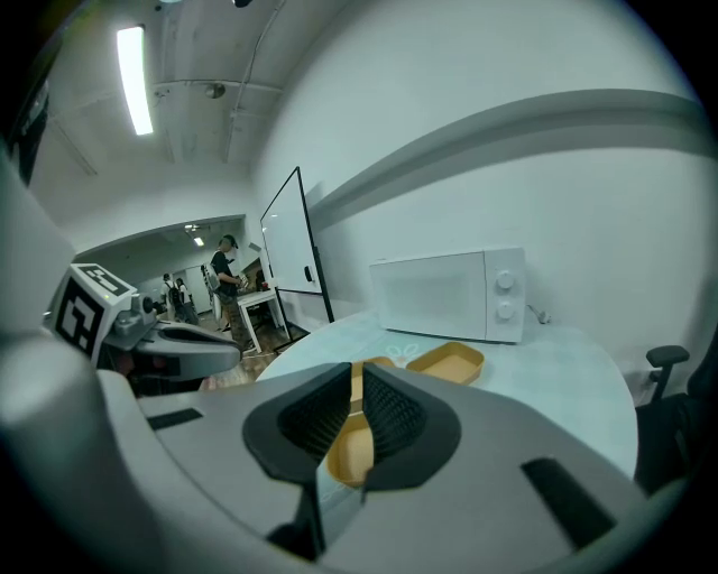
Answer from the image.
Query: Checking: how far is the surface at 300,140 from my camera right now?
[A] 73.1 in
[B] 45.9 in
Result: B
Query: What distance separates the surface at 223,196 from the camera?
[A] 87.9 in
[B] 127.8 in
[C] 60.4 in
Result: A
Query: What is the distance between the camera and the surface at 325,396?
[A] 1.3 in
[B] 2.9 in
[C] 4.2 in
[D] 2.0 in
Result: B
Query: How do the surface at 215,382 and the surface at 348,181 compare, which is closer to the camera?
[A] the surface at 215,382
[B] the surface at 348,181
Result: B
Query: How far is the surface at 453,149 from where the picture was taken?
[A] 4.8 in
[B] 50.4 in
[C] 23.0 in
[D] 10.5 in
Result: C
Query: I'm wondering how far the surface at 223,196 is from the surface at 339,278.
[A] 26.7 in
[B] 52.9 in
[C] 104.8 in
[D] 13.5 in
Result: C
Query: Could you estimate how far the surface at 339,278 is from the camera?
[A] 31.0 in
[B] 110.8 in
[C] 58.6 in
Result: C
